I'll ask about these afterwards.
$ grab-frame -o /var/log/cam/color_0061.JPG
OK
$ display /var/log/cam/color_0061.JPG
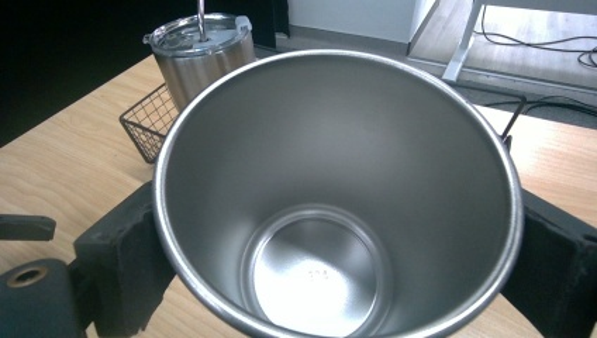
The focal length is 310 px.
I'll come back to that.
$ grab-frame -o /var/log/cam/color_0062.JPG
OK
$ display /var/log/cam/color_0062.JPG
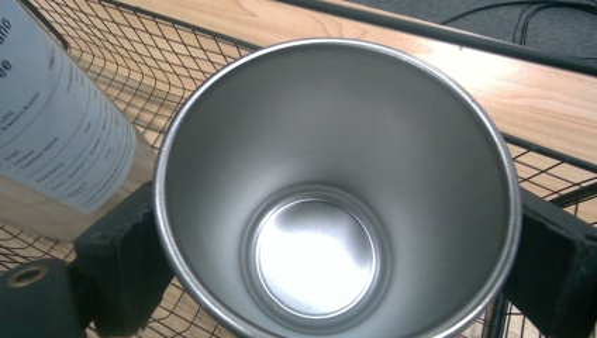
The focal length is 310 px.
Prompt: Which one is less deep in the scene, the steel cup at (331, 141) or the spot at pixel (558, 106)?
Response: the steel cup at (331, 141)

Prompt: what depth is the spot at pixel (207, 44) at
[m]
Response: 0.260 metres

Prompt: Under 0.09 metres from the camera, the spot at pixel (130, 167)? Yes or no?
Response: no

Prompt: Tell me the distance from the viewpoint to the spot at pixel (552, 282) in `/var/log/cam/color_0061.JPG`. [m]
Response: 0.063 metres

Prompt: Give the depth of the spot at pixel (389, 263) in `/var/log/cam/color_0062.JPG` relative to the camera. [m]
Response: 0.101 metres

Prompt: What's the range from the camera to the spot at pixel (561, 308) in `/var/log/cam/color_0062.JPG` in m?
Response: 0.061 metres

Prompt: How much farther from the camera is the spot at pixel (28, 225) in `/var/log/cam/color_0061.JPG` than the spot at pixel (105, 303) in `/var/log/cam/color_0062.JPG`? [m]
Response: 0.207 metres

